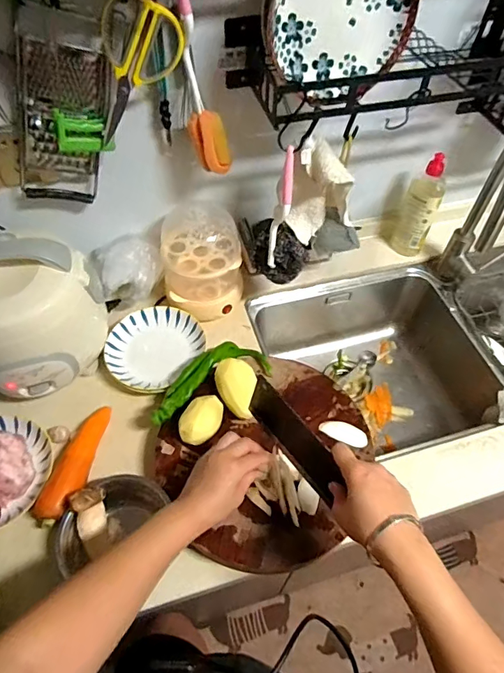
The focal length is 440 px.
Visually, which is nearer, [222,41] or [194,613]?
[222,41]

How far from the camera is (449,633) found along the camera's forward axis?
14.57 inches

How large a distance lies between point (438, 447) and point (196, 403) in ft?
1.298

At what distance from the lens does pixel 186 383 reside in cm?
70.3

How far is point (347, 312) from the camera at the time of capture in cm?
107.7

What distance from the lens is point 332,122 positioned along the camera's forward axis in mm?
810

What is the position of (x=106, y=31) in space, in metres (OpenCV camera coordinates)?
(-0.182, -0.381, 0.557)

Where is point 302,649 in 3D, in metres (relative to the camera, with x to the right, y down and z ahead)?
(0.144, 0.887, 1.260)

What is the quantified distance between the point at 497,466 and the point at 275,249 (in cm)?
49.0

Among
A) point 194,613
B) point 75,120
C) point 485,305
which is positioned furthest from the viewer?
point 194,613

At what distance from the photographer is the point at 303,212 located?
713 millimetres

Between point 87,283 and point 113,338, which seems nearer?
point 87,283

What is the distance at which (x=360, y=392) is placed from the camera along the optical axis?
3.386 feet

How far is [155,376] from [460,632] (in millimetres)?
554

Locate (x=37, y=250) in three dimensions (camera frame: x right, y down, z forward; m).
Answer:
(-0.323, -0.129, 0.668)

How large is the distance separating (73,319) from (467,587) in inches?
53.59

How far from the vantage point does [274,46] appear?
0.555 m

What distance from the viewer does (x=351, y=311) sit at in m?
1.078

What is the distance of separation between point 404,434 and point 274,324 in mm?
360

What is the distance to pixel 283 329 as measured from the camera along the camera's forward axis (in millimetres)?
980

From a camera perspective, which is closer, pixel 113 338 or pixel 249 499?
pixel 249 499

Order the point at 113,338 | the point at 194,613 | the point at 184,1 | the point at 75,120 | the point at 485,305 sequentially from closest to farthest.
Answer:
the point at 184,1 < the point at 75,120 < the point at 113,338 < the point at 485,305 < the point at 194,613

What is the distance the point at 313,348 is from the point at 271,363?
336mm
